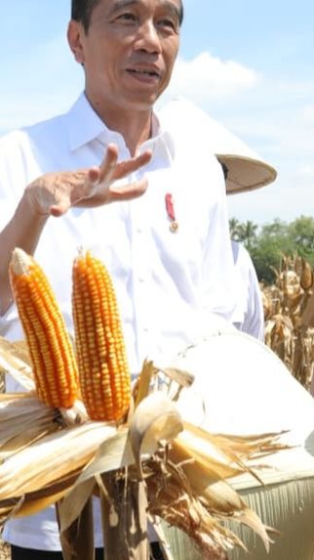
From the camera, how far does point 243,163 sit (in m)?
3.63

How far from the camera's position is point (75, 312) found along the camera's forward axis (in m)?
1.30

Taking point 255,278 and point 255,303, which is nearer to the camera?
point 255,303

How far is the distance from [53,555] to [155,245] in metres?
0.65

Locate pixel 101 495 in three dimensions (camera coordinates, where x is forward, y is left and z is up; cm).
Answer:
(120, 7, -28)

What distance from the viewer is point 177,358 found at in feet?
5.21

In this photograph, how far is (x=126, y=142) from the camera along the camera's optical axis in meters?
2.03

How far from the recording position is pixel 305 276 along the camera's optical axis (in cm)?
563

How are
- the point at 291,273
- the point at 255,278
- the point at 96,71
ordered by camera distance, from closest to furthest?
the point at 96,71
the point at 255,278
the point at 291,273

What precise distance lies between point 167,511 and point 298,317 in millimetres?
4877

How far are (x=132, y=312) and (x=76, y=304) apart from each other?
0.58 meters

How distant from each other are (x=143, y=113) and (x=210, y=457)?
3.09ft

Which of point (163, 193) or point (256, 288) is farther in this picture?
point (256, 288)

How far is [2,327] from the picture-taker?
1830 mm

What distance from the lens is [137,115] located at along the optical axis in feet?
6.58

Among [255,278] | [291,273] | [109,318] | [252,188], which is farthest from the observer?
[291,273]

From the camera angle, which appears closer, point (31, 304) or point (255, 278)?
point (31, 304)

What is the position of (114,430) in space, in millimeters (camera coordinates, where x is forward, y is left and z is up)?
(1294, 59, -209)

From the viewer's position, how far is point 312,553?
1.50 m

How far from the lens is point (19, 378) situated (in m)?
1.47

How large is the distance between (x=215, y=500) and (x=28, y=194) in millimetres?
554

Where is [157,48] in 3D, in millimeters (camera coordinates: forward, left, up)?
(1888, -1, 469)

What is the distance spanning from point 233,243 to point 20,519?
4.83 feet
